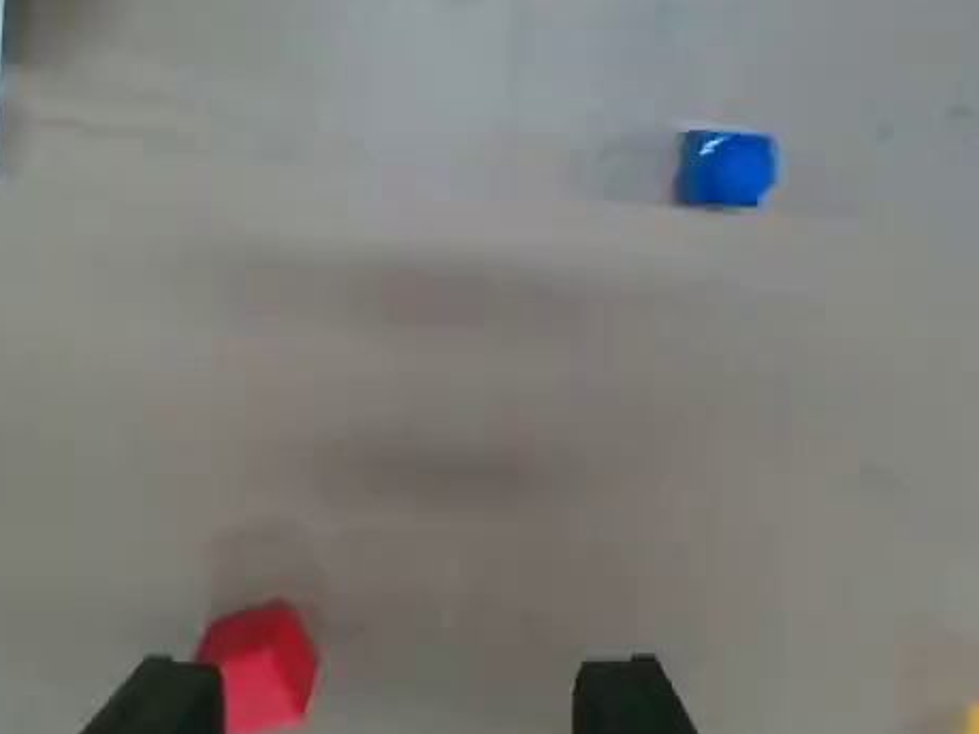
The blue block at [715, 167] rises 5.2 cm from the table.
